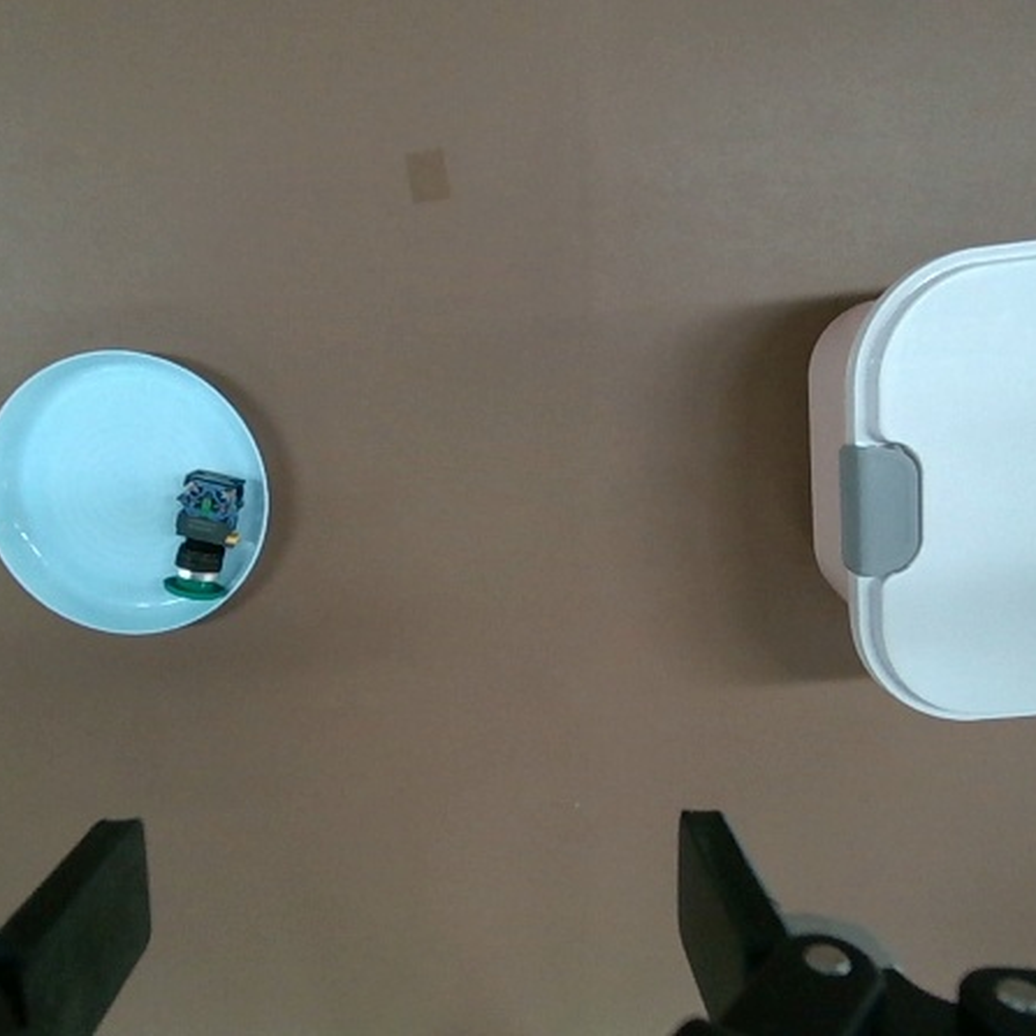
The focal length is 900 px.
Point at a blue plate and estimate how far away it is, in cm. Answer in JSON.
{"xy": [100, 434], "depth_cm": 57.9}
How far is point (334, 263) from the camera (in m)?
0.559
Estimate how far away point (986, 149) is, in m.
0.544
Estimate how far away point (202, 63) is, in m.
0.537
